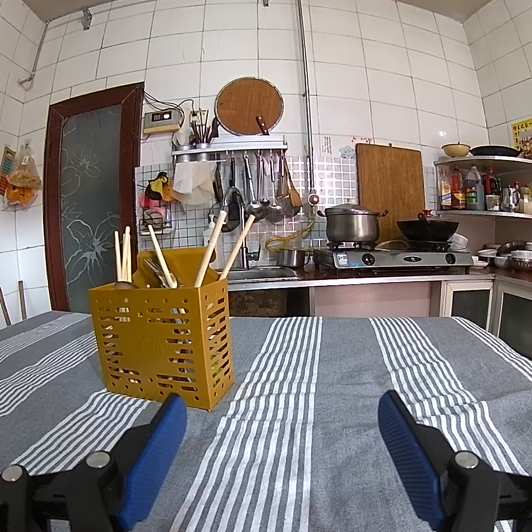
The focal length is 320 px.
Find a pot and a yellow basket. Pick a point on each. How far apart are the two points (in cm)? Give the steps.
Pot: at (351, 222), depth ~ 132.9 cm
Yellow basket: at (163, 341), depth ~ 31.8 cm
Gap in the image plane ~ 58.2 cm
Depth gap = 132.9 - 31.8 = 101.1 cm
Distance = sqrt(gap in the image plane**2 + depth gap**2) = sqrt(58.2**2 + 101.1**2) = 116.7 cm
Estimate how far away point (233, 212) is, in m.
1.54
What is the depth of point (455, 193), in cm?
166.3
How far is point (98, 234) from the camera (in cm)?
157.4
